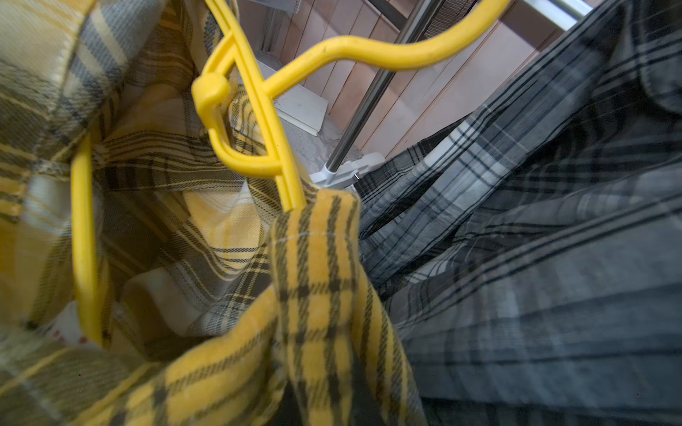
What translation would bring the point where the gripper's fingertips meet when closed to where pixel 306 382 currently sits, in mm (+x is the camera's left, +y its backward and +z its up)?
(5, 40, 13)

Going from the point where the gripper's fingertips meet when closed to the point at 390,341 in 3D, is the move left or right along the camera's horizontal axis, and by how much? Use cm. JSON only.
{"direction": "right", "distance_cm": 1.8}

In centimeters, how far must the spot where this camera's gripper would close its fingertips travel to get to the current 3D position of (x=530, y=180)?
17.5

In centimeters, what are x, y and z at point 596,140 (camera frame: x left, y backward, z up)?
(-16.5, -14.6, 4.0)

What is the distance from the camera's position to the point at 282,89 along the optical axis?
87mm

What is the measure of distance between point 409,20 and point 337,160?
0.197m

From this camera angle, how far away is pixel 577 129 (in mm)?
157

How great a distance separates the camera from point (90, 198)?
98mm

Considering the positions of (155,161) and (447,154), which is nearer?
(155,161)

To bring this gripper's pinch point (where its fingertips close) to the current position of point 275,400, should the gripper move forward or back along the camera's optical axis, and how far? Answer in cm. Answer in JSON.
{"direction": "back", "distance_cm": 3.6}

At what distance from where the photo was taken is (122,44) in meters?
0.093

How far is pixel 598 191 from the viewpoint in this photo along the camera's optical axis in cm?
10.8

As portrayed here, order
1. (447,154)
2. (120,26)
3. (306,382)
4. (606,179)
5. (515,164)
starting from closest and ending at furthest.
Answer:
(306,382), (120,26), (606,179), (515,164), (447,154)

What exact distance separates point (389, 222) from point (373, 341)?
232 mm

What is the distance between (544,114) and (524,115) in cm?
1.0

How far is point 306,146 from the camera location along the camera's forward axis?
52.6 cm

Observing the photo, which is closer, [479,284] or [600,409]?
[600,409]

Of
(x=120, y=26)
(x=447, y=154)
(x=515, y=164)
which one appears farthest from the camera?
(x=447, y=154)

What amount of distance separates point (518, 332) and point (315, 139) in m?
0.519

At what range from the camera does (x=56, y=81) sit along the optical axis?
0.089 metres

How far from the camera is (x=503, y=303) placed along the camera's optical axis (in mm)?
93

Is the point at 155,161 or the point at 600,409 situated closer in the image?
the point at 600,409

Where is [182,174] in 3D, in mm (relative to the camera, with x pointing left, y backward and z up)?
(104, -171, 24)

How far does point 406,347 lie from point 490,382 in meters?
0.040

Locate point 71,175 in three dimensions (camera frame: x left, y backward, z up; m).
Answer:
(0.104, -0.097, 0.013)

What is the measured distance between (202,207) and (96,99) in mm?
93

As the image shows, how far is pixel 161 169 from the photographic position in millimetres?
166
